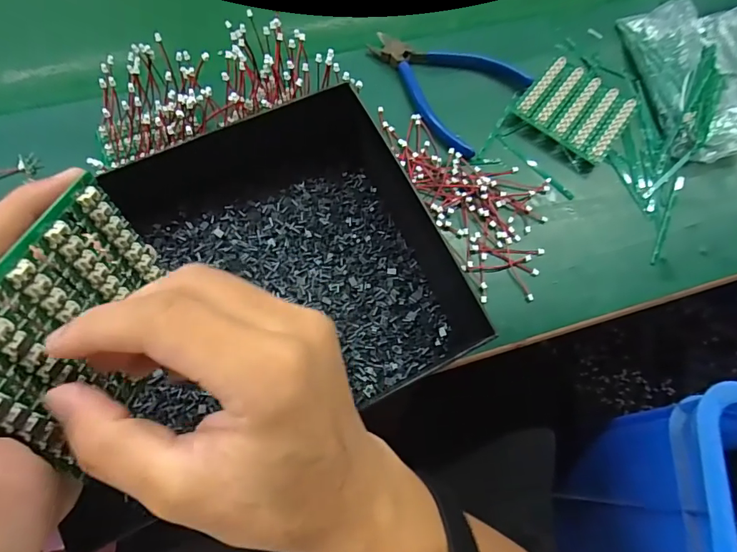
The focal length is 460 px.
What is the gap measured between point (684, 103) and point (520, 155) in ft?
0.486

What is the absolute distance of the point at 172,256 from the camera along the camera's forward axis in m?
0.297

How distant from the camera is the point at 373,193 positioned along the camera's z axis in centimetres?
32.5

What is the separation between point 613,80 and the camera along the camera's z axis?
0.434 m

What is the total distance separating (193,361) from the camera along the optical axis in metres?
0.133

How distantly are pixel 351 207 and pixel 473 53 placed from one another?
0.217 meters

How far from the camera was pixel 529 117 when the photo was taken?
0.399 metres

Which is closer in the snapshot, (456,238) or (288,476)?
(288,476)

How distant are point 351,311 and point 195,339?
170mm

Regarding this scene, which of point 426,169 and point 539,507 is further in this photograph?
point 539,507

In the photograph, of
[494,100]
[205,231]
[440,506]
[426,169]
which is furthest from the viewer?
[494,100]

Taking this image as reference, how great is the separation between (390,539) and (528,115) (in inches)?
13.95

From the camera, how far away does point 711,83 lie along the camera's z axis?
41.4cm

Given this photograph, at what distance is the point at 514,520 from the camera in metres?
0.427

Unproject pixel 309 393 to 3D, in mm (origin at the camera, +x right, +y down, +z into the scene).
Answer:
(-18, 35, 138)

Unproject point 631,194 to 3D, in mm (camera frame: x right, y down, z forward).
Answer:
(223, -69, 390)

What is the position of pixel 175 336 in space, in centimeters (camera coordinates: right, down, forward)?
(-5.6, 1.8, 13.2)

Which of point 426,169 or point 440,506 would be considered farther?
point 426,169

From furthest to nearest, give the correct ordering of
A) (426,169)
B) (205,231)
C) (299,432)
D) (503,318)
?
(426,169) → (503,318) → (205,231) → (299,432)

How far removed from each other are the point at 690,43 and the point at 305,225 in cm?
40.4

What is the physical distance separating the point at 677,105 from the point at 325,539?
448 mm

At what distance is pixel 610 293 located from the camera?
0.355 meters

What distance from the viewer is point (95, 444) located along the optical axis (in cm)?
14.1
